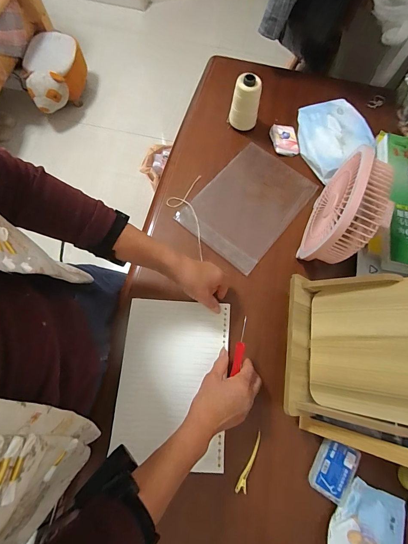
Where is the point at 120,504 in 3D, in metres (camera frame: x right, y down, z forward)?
(-0.084, 0.235, 0.311)

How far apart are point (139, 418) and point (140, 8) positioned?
276.5 centimetres

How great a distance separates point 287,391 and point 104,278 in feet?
1.30

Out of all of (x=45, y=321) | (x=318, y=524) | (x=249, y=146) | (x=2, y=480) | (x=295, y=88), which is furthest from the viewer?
(x=295, y=88)

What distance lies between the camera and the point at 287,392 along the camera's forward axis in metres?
0.42

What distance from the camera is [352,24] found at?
670mm

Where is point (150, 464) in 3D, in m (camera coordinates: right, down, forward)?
(-0.062, 0.223, 0.353)

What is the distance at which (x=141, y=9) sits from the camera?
6.911ft

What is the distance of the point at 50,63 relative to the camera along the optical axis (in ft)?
5.17

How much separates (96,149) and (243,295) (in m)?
1.61

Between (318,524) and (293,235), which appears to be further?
(293,235)

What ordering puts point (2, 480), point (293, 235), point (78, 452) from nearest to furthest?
point (2, 480)
point (78, 452)
point (293, 235)

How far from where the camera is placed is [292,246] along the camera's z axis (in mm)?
574

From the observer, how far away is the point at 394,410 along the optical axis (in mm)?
348

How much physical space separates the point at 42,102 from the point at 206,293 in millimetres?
1695

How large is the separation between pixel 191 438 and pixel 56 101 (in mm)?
1802

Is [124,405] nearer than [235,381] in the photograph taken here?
No

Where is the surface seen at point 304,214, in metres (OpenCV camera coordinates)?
(0.209, -0.119, 0.593)

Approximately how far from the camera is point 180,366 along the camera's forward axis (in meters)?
0.50

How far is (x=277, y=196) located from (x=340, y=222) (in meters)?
0.21

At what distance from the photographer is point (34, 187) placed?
1.106 feet

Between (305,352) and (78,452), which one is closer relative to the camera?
(78,452)

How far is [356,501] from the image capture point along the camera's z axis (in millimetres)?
434
